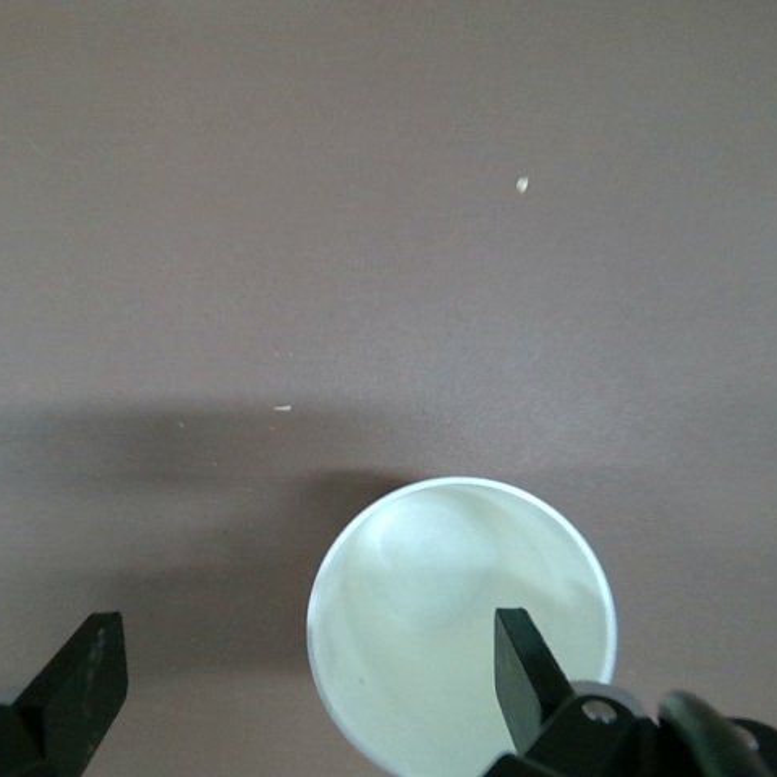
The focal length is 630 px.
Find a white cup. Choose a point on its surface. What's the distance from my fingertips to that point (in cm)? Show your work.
Where the fingertips would meet: pixel (309, 619), depth: about 16.4 cm
White cup: pixel (413, 581), depth: about 22.4 cm
Ahead = object depth - fingertip depth = 22.4 - 16.4 = 6.0 cm
Right of the fingertips: about 3.3 cm
Down from the fingertips: about 0.8 cm
Distance = sqrt(ahead^2 + right^2 + down^2) = sqrt(6.0^2 + 3.3^2 + 0.8^2) = 6.9 cm
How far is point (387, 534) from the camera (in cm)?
22.6
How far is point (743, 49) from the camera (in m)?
0.248
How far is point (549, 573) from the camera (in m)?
0.202
